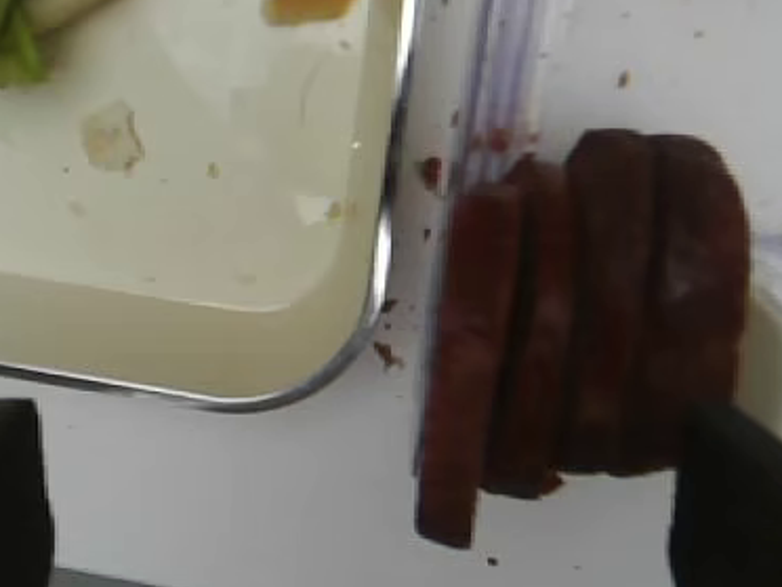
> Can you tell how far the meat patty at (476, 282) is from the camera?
14.4 centimetres.
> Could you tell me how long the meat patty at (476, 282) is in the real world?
5.4 centimetres.
